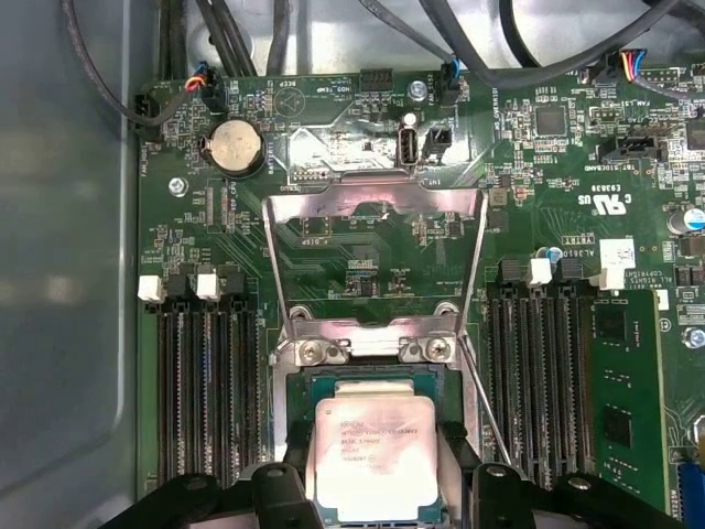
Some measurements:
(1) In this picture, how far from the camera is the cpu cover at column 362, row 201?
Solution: The distance from the camera to the cpu cover at column 362, row 201 is 16.3 cm.
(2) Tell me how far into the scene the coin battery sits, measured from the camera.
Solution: Along the camera's viewing axis, the coin battery is 16.5 cm out.
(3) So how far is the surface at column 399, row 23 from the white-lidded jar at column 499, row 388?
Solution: I can't answer that: there isn't a white-lidded jar in the photo.
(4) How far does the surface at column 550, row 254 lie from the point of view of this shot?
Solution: From where the picture was taken, the surface at column 550, row 254 is about 15.8 cm away.
